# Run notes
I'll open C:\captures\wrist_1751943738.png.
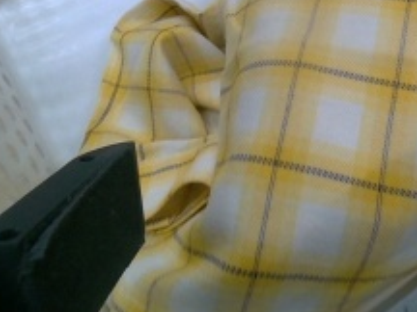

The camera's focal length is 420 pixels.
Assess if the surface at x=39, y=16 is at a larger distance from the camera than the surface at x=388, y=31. yes
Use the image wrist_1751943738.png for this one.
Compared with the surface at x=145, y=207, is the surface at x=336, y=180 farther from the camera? no
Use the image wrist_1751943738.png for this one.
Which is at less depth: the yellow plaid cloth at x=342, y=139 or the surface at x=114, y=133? the yellow plaid cloth at x=342, y=139
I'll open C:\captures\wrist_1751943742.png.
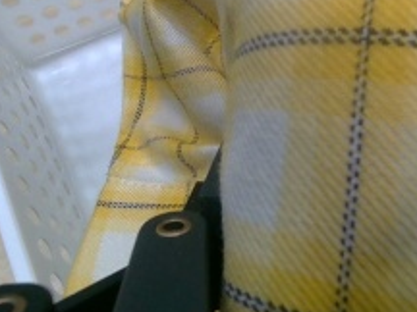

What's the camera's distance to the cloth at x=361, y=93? ~5.6 cm
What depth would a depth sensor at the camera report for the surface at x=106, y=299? ~8.0 cm
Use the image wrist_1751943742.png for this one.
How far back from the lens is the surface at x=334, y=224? ~5.9 cm
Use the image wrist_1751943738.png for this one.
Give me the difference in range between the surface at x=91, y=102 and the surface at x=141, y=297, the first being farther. ~9.7 cm
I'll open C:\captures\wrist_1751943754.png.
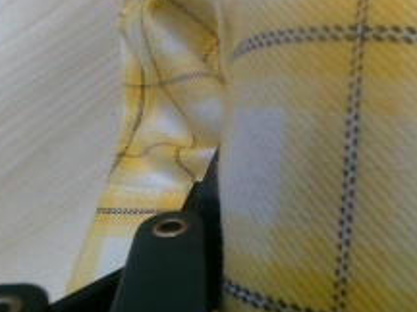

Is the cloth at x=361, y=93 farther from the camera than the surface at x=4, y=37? no
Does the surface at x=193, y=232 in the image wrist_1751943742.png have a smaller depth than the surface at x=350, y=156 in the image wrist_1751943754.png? no
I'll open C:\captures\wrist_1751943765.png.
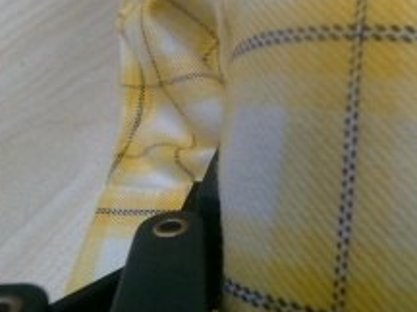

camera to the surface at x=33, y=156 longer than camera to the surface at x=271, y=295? yes
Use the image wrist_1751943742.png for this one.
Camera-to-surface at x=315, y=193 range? ~6.1 cm
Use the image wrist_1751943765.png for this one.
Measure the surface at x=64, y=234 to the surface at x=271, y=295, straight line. ~10.9 cm
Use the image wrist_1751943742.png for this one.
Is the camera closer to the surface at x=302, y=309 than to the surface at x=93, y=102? yes
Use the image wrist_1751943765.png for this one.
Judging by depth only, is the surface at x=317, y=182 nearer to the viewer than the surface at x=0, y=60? yes
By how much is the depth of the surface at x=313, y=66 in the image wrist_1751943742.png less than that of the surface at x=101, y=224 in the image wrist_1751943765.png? 9.3 cm
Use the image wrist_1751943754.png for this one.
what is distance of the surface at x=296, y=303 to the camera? ~6.2 cm
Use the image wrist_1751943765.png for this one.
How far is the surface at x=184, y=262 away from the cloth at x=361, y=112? ~3.7 cm
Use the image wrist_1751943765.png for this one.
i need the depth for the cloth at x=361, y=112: ~5.6 cm
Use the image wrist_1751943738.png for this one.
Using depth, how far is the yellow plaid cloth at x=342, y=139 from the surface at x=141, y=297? ~7.5 cm
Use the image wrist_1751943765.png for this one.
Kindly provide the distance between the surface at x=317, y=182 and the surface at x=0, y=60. ~16.1 cm
